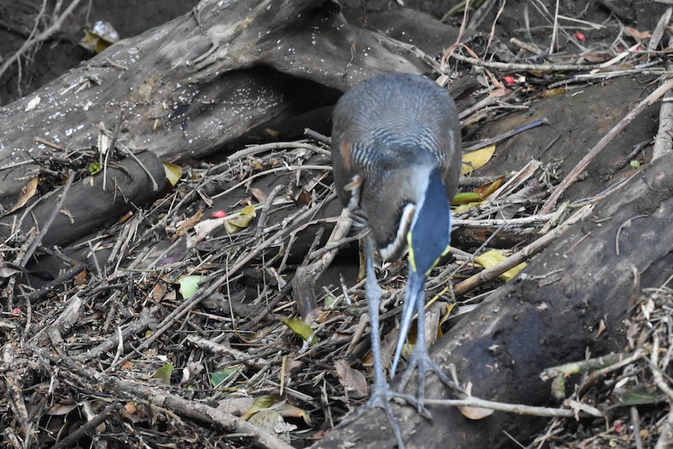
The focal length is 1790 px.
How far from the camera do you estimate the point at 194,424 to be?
7.85m

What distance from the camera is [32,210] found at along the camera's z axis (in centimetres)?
1140

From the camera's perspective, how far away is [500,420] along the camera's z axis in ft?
22.3

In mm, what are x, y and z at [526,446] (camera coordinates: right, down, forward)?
(734, 855, 6917)

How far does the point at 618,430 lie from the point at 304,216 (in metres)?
3.98

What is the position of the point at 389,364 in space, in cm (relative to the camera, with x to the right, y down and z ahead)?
(24, 64, 816)

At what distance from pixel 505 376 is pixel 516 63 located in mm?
5396

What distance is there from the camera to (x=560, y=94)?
11453mm

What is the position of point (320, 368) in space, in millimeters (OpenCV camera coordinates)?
(-75, 682, 8467)

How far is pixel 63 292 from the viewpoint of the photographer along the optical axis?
10458 mm

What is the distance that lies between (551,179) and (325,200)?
132cm

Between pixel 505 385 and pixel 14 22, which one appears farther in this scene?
pixel 14 22

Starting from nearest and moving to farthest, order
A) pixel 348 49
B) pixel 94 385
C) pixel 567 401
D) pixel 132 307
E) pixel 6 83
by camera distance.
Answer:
1. pixel 567 401
2. pixel 94 385
3. pixel 132 307
4. pixel 348 49
5. pixel 6 83

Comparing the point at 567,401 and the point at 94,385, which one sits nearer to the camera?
the point at 567,401

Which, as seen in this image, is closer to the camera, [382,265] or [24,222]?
[382,265]

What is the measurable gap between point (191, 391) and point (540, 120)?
3.55 meters

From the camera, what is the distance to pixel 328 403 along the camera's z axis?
8.08m

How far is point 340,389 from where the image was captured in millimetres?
8163

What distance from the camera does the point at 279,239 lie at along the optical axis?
33.2ft

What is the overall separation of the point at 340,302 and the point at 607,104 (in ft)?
8.59

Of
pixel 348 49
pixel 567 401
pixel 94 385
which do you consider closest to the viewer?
pixel 567 401

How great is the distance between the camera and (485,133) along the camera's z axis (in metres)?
11.6

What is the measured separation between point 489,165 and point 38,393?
387cm
